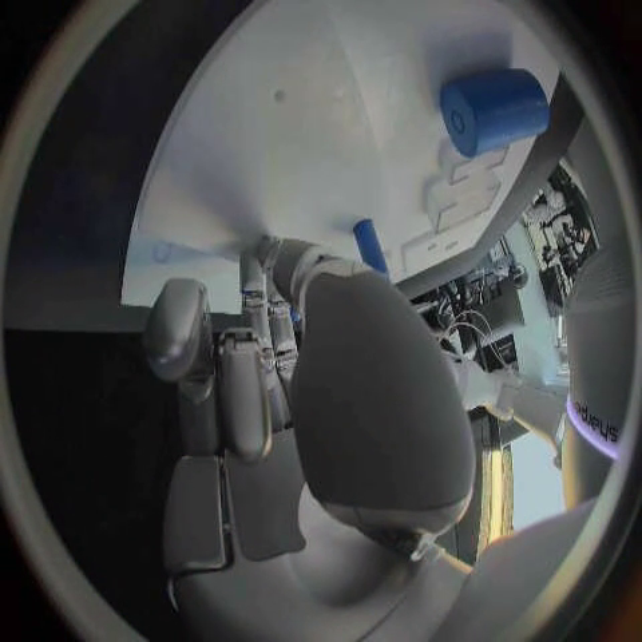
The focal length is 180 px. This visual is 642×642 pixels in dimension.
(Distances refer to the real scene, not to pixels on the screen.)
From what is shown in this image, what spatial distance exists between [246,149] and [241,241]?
5.5 cm

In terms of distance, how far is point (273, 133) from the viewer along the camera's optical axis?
0.206 feet

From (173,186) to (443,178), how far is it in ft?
0.581

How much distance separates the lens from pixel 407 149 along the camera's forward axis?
0.278ft

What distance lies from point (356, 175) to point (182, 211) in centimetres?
10.2

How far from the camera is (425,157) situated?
0.297 ft

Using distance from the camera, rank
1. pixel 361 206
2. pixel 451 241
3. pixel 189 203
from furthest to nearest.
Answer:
1. pixel 451 241
2. pixel 361 206
3. pixel 189 203

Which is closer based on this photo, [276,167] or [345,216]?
[276,167]

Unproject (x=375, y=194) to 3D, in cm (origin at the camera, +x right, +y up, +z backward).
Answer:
(4.3, 7.4, -11.6)

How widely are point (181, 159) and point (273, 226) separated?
68 millimetres

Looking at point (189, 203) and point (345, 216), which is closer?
point (189, 203)

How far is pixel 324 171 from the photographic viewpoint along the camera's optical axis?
90 millimetres

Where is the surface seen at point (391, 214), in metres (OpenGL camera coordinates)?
(0.066, 0.075, -0.141)

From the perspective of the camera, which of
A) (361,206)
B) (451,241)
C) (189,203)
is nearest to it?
(189,203)

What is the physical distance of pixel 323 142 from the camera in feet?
0.242

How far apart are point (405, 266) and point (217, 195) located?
27.1 centimetres

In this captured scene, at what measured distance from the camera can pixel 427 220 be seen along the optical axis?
0.524ft

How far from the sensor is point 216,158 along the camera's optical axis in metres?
0.061

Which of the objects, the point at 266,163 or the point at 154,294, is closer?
the point at 266,163

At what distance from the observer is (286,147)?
2.80 inches

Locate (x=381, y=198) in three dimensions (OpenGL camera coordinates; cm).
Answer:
(5.0, 7.5, -12.1)

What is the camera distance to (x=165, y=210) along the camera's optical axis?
0.217 ft

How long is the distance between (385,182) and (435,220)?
0.213ft
